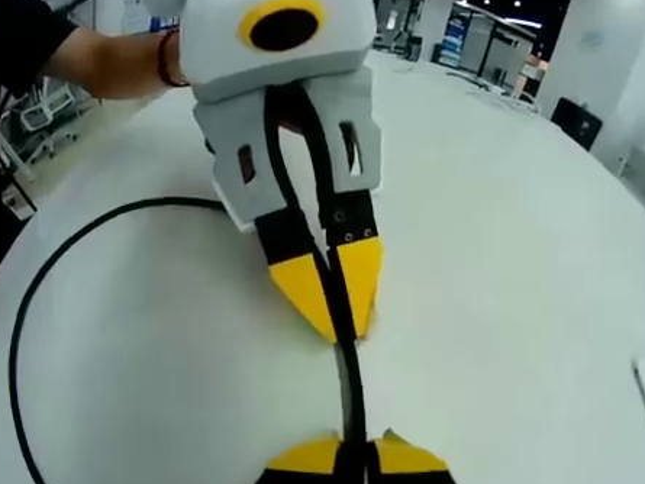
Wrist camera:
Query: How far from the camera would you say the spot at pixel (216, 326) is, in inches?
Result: 5.8 inches
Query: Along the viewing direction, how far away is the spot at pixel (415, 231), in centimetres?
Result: 21.9 centimetres
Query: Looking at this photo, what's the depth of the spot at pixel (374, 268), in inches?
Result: 5.4 inches
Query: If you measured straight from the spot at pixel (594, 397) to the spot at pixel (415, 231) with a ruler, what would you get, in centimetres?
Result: 18.1 centimetres
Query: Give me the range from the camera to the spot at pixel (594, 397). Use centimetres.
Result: 12.0 centimetres
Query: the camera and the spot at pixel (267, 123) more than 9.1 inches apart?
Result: nope
